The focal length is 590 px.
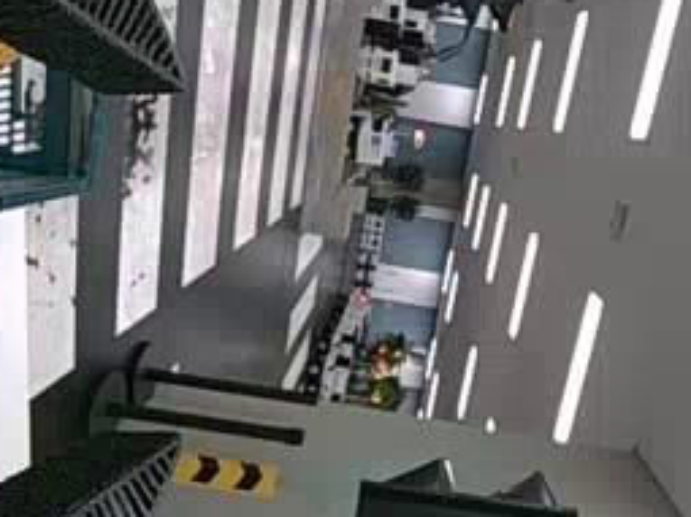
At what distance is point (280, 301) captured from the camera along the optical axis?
251.35 inches

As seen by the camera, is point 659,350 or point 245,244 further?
point 245,244

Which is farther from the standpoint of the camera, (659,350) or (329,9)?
(329,9)

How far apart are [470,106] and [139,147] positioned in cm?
1100.4

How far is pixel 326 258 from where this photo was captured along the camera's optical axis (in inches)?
379.13

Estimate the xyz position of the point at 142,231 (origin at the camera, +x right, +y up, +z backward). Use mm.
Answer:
(-912, 123, -2765)

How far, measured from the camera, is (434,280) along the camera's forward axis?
12.931 meters

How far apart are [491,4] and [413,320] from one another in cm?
812.2

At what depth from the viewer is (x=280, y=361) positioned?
273.86 inches

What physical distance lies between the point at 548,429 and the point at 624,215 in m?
1.934

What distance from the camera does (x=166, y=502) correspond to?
2.668 metres

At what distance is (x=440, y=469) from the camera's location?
2.038 metres

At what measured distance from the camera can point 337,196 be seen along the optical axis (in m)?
7.322

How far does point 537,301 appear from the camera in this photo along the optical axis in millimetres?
5870

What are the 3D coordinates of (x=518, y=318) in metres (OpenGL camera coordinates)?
(1.969, -0.676, -6.502)

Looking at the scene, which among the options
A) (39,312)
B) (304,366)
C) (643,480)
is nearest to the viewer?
(39,312)

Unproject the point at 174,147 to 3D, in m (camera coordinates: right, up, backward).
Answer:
(-0.824, 0.543, -2.965)

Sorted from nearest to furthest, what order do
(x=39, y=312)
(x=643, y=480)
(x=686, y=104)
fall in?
(x=39, y=312)
(x=643, y=480)
(x=686, y=104)

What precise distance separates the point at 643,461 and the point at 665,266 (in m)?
1.102

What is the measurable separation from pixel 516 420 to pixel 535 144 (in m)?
3.485

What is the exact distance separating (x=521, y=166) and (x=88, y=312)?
6.636m

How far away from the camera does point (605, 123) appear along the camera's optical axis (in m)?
4.716

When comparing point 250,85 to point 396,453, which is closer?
point 396,453
